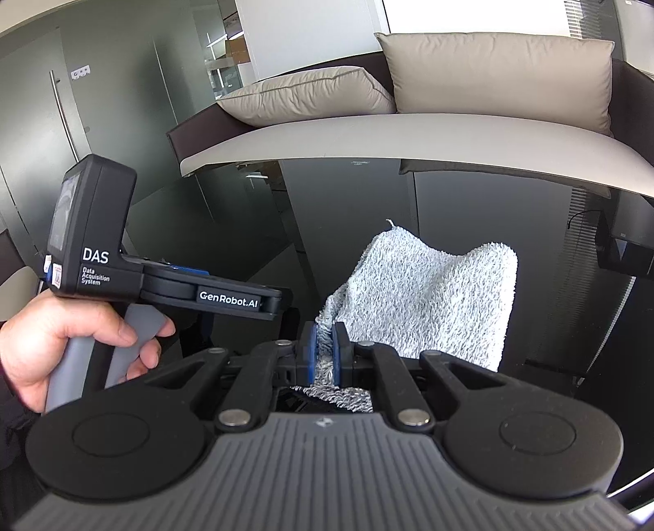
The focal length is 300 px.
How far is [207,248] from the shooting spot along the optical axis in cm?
40.6

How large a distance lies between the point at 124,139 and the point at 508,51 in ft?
9.849

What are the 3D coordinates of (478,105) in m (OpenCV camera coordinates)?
(0.562, -0.564, 0.911)

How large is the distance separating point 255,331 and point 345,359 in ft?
0.539

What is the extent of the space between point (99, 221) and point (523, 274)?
0.308 metres

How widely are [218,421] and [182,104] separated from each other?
3.423m

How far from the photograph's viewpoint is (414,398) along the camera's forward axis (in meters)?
0.064

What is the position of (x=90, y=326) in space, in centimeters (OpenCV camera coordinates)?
(-12.6, 3.6, 12.3)

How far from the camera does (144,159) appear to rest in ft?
8.199

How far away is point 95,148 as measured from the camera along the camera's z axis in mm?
2041

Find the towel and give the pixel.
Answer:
(429, 294)

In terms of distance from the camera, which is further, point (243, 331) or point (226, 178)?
point (226, 178)

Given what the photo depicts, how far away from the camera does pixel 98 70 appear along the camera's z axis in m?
1.785

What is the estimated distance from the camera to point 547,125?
701mm

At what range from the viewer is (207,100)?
9.484 ft

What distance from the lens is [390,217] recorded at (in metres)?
0.355

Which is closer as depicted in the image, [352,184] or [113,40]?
[352,184]

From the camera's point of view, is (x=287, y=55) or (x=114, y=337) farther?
(x=287, y=55)
